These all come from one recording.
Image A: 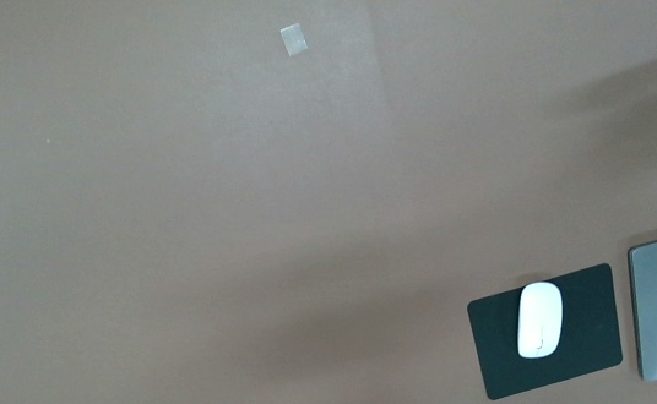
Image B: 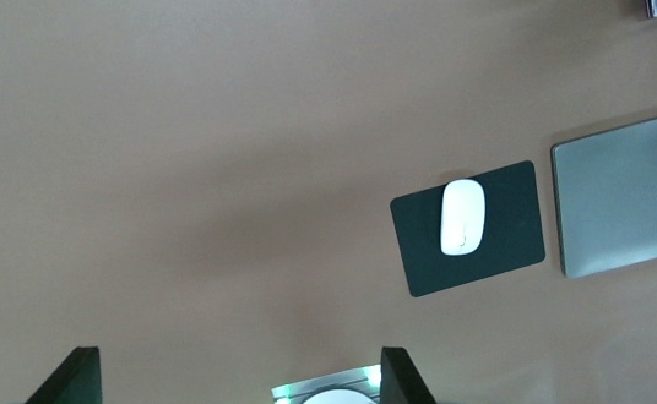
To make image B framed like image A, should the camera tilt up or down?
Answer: Up
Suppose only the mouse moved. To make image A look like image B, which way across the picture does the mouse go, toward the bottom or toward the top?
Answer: Toward the top
